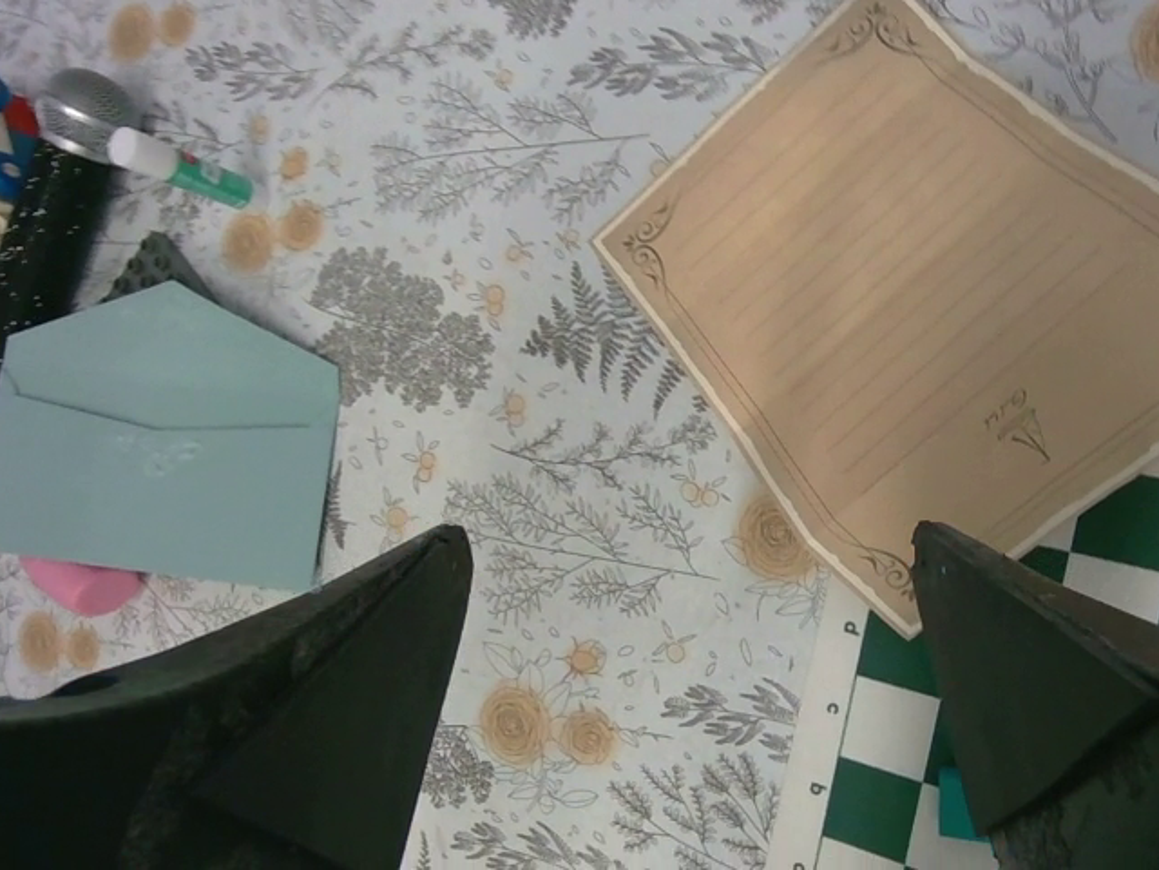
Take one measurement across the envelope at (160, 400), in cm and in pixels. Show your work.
Actual size ≈ 16.6 cm
Edges: (138, 569), (177, 283)
Size in the image = √((177 − 138)² + (569 − 283)²) = 289 px
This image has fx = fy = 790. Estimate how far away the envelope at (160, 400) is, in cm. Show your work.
Distance = focal length × actual size / size in the image = 790 × 16.6 / 289 = 45.4 cm
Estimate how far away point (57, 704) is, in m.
0.067
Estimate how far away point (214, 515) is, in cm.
44.3
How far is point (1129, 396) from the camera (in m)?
0.285
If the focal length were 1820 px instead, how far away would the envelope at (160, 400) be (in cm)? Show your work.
Distance = focal length × actual size / size in the image = 1820 × 16.6 / 289 = 104.5 cm
